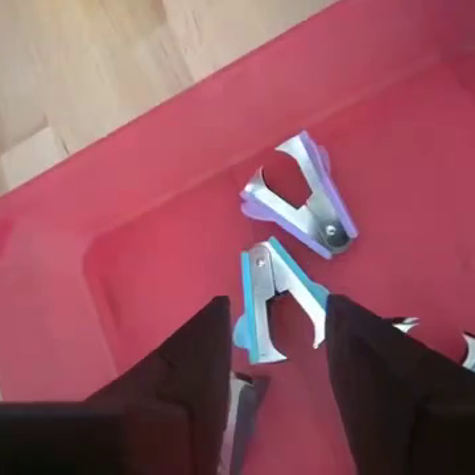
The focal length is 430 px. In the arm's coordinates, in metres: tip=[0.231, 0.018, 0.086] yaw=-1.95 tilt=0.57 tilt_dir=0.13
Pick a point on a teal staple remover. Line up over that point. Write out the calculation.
Teal staple remover: pixel (275, 276)
Where the gripper would land: (325, 305)
Error right in the image ≈ -0.019 m
Error up in the image ≈ 0.014 m
Image right, in the arm's axes = (cos(yaw), sin(yaw)) = (cos(-1.95), sin(-1.95)) = (-0.370, -0.929)
Image up, in the arm's axes = (-sin(yaw), cos(yaw)) = (0.929, -0.370)
Move = error right × image right + error up × image up = -0.019 × (-0.370, -0.929) + 0.014 × (0.929, -0.370) = (0.020, 0.012) m
Target = tip + move = (0.231, 0.018) + (0.020, 0.012) = (0.251, 0.030) m
Length of the move = √(0.020² + 0.012²) = 0.023 m
Lined up already (within 0.02 m)? 0.023 ≥ 0.02, so no
